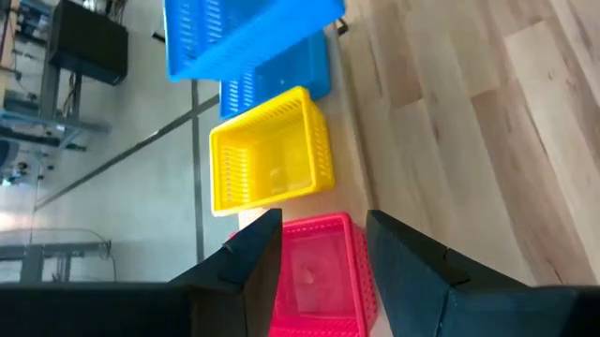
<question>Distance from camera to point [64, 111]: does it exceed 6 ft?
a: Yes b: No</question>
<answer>a</answer>
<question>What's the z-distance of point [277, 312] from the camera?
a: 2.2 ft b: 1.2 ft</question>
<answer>b</answer>
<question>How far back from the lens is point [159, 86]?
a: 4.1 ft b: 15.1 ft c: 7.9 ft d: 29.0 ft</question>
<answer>c</answer>
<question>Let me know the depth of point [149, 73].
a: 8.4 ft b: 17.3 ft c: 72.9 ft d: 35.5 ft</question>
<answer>a</answer>
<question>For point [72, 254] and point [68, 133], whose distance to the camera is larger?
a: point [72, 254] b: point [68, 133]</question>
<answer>b</answer>
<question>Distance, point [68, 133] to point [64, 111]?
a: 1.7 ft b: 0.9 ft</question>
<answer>b</answer>
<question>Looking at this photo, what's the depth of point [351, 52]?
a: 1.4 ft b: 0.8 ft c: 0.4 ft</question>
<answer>a</answer>
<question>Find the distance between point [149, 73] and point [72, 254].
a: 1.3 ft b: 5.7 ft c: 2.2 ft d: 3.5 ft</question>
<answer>b</answer>
